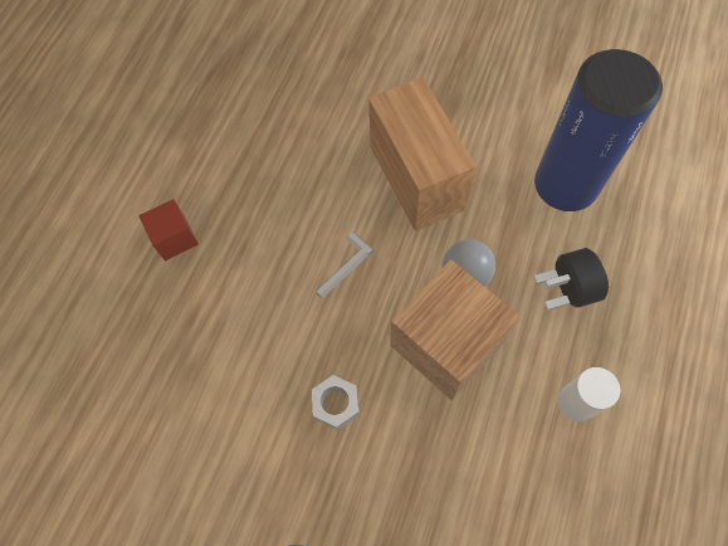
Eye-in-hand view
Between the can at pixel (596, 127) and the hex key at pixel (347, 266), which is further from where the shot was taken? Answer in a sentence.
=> The hex key is deeper.
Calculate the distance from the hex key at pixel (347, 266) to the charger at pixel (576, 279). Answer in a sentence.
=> It's about 171 mm.
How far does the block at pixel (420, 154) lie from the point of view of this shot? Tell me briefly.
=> Looks like 463 mm.
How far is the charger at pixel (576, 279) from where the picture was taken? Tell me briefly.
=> 458 mm.
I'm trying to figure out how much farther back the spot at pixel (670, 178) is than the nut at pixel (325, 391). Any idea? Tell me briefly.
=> by 72 mm
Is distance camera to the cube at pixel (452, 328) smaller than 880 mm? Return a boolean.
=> true
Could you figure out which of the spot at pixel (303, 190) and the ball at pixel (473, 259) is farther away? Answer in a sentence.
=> That's the spot at pixel (303, 190).
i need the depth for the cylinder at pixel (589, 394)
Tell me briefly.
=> Close to 409 mm.
